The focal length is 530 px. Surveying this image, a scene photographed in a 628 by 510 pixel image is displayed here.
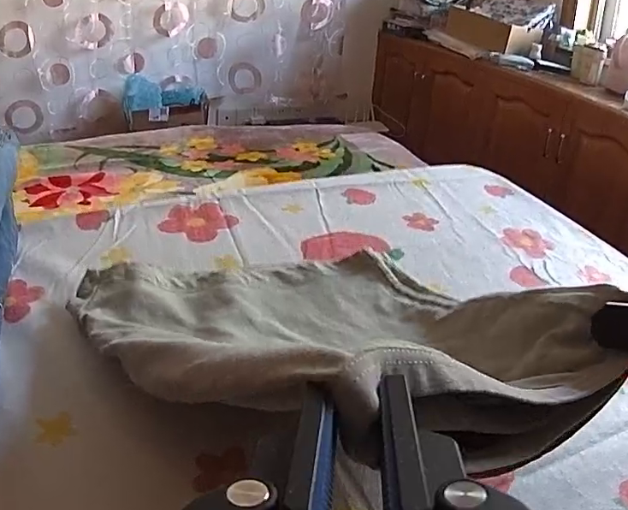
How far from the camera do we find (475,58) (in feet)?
5.50

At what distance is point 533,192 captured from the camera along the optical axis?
1561 millimetres

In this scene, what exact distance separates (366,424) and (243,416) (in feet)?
0.54

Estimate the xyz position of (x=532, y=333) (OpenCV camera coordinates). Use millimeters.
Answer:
(90, 32, 204)

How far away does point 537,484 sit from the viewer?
22.5 cm

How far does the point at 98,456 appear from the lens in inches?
8.86

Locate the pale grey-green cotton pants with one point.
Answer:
(269,315)

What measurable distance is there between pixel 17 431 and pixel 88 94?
183.7 cm

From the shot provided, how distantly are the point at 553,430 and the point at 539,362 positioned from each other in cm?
4.3

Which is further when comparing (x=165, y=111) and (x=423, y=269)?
(x=165, y=111)

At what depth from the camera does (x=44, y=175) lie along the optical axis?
43.50 inches

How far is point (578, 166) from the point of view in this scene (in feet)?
4.54

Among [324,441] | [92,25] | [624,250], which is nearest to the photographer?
[324,441]

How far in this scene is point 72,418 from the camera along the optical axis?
243mm

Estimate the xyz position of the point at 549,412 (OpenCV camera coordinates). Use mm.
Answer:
(76, 51, 154)

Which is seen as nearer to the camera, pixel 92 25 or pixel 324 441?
pixel 324 441

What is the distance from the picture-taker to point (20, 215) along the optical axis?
0.96m

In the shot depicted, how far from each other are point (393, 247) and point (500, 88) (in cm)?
141.1
